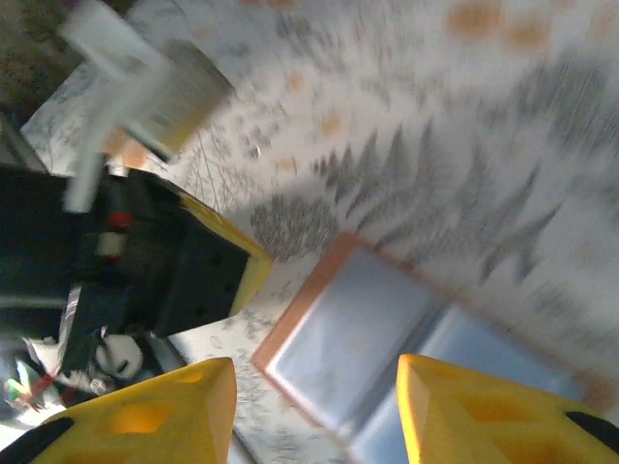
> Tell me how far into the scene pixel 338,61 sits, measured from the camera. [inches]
Pixel 338,61 sits about 11.9 in away.
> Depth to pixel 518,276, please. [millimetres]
Around 207 mm.
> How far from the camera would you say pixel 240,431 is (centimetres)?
22.9 cm.
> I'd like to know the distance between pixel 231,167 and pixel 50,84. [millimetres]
Roughly 356 mm in a straight line.
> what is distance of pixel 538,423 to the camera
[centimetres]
Depth: 6.0 cm.
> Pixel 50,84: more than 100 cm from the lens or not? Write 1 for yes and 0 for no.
0
